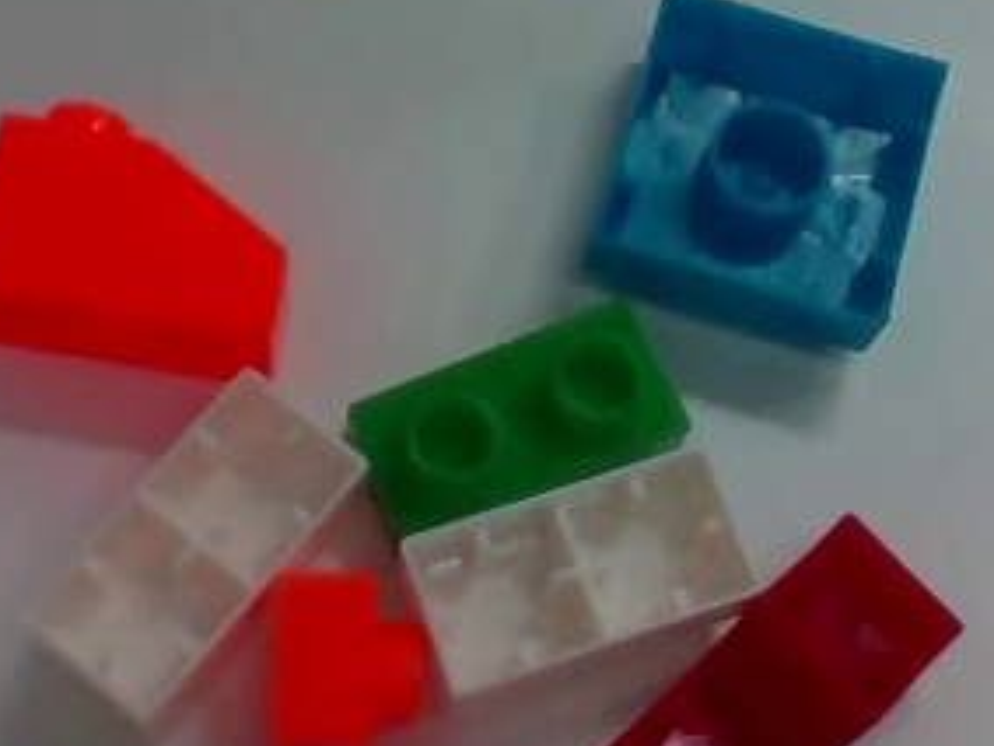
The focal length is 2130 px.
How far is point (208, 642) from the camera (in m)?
0.193
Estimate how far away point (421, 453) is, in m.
0.203
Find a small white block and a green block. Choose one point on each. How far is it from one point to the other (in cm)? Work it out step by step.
Small white block: at (257, 474), depth ≈ 19.9 cm
Green block: at (561, 404), depth ≈ 20.3 cm
Gap across the image ≈ 2.9 cm
Depth gap = 20.3 - 19.9 = 0.4 cm
Total distance = √(gap across the image² + depth gap²) = √(2.9² + 0.4²) = 2.9 cm
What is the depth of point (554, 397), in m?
0.203
